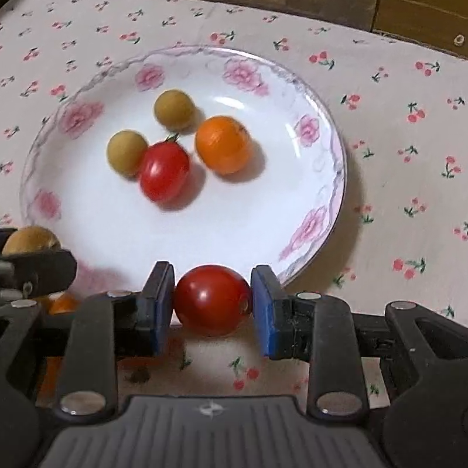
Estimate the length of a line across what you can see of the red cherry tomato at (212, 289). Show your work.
Actual size ≈ 2.4 cm
Edge pixels: (210, 337), (214, 264)
Size in pixels = √((214 - 210)² + (337 - 264)²) = 73 px
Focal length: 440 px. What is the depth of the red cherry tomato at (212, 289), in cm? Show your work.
Depth = focal length × actual size / size in pixels = 440 × 2.4 / 73 = 14.5 cm
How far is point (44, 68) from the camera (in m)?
0.357
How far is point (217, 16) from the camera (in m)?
0.359
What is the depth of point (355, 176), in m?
0.264
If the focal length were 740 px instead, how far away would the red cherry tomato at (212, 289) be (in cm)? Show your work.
Depth = focal length × actual size / size in pixels = 740 × 2.4 / 73 = 24.3 cm
